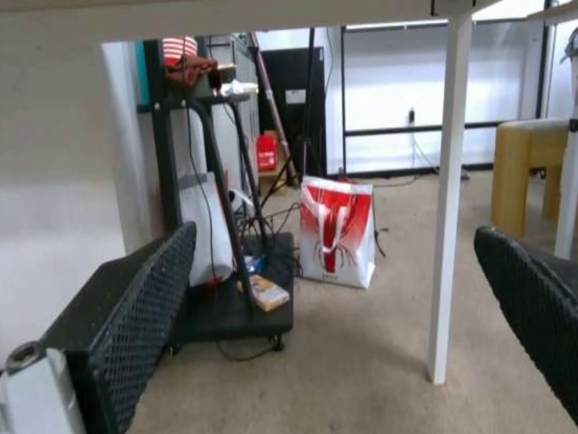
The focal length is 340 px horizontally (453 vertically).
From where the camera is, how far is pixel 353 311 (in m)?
1.195

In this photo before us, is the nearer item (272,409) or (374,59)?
(272,409)

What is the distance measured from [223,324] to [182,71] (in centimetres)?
56.3

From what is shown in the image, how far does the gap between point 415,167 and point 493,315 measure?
78.34 inches

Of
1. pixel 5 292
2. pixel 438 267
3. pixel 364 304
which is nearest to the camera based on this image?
pixel 438 267

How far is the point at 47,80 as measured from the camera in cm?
82.4

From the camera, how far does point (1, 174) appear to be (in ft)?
2.859

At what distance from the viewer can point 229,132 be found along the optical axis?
6.003 ft

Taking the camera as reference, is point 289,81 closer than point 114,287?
No

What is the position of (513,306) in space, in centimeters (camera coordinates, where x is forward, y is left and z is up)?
(9.8, -6.7, -2.0)

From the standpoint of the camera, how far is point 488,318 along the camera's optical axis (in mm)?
1069

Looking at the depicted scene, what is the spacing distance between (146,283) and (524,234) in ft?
6.531

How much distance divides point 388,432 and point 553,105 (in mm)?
2741

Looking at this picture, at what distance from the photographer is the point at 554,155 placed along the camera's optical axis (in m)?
1.552

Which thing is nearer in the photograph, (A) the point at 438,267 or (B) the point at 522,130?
(A) the point at 438,267

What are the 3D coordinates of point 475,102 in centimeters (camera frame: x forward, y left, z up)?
(283.6, -160.6, 74.2)

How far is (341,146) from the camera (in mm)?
2872

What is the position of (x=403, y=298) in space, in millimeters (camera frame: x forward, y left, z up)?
(1229, -422, -227)

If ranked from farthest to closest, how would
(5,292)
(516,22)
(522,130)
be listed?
1. (516,22)
2. (522,130)
3. (5,292)

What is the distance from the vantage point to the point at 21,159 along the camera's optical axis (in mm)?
863

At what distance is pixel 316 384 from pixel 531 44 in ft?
9.862

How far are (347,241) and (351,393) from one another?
50.2 cm

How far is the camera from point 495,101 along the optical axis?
2.836m
